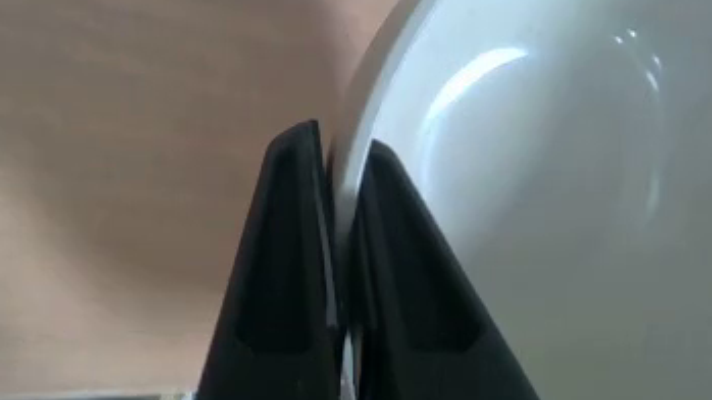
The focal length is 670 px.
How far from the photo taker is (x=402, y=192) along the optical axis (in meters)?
0.096

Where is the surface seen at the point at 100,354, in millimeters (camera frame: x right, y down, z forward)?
(-54, 32, 135)

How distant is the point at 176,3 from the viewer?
0.550ft

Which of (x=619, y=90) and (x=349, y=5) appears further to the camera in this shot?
(x=349, y=5)

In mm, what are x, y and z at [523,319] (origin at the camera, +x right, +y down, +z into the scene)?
(39, 28, 163)

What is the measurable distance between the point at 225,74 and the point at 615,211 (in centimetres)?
10.5

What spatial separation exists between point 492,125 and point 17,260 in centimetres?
10.5

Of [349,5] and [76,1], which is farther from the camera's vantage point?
[349,5]

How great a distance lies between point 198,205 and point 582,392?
0.329 feet

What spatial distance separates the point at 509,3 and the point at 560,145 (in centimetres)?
4.0

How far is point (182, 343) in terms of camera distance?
0.153 m

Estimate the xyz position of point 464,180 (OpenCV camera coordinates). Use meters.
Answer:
(0.024, -0.005, 0.154)

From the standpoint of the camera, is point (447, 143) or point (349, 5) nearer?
point (447, 143)

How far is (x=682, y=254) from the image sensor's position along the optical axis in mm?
167

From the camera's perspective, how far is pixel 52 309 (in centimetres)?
12.8

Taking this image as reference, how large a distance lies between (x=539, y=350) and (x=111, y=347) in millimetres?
98

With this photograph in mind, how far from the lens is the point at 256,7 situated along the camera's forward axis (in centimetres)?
19.1

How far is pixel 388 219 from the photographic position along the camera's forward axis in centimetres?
9.3

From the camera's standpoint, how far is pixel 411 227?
9.2cm

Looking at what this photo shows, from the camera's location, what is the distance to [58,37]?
0.457 ft

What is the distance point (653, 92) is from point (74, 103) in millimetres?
133
